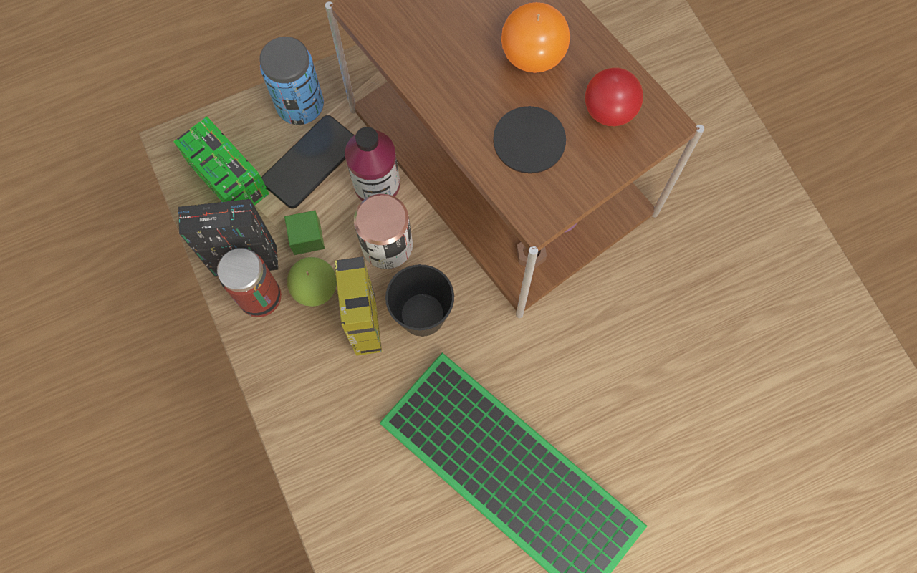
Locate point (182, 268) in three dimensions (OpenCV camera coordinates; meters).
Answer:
(-0.620, -0.041, 2.081)

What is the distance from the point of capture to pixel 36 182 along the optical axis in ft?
7.036

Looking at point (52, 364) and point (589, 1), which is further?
point (52, 364)

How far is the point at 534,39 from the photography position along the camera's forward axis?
41.62 inches

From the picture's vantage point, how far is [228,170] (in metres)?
1.300

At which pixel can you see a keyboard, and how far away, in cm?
[511, 473], 123.5 cm

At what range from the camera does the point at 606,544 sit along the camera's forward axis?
1208 mm

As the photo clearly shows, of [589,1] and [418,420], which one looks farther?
[589,1]

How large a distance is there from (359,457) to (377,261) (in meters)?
0.272

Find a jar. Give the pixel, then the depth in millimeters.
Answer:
(249, 282), 1191 millimeters

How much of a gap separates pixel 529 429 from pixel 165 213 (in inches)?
47.66

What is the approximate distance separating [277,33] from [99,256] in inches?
26.83

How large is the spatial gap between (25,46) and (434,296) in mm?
1505

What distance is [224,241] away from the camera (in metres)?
1.208

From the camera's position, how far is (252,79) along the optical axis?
2.222m

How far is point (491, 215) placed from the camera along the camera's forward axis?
1.341 metres

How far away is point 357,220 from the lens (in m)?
1.241

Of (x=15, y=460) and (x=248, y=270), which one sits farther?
(x=15, y=460)

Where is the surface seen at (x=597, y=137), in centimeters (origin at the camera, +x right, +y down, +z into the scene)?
(16.4, -17.6, 109.6)
